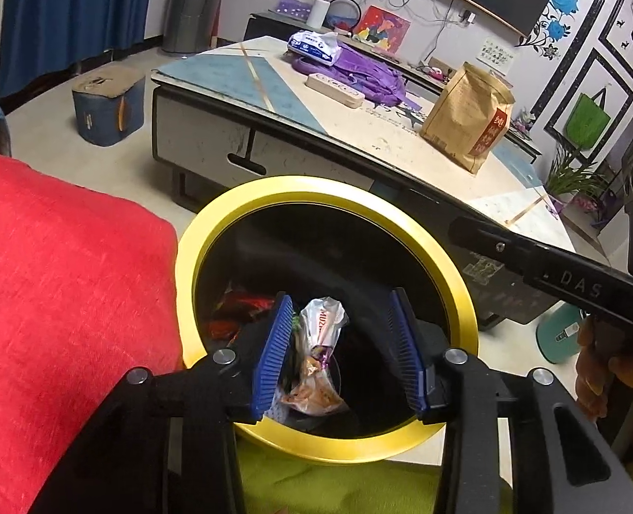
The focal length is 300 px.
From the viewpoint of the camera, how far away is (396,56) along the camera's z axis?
1.550 m

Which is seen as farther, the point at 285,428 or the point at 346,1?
the point at 346,1

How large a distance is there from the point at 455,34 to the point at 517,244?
6.646 ft

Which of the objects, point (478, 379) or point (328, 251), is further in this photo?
point (328, 251)

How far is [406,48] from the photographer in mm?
1547

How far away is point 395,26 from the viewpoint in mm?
1449

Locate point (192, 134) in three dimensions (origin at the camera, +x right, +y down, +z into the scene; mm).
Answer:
(-316, -297, 656)

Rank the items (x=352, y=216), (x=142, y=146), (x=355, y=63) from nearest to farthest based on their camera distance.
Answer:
(x=352, y=216) → (x=355, y=63) → (x=142, y=146)

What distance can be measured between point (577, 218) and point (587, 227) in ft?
0.748

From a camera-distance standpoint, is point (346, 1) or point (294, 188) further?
point (346, 1)

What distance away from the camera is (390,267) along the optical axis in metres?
0.346

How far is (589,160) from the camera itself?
151.2cm

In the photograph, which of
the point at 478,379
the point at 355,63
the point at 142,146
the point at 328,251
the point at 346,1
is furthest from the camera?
the point at 346,1

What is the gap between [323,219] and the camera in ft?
1.095

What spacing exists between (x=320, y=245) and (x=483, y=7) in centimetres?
194.2

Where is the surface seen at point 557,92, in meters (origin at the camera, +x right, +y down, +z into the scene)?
(1.666, -1.109, 1.320)

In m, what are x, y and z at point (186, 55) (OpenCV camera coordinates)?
(-0.980, -1.419, 1.649)

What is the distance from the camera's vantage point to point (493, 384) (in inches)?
2.55

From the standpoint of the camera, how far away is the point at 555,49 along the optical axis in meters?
1.121

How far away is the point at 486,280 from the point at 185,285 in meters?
0.750

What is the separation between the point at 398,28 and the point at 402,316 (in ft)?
6.762

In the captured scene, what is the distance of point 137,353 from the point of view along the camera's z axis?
0.116 m

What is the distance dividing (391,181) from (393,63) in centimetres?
121.2
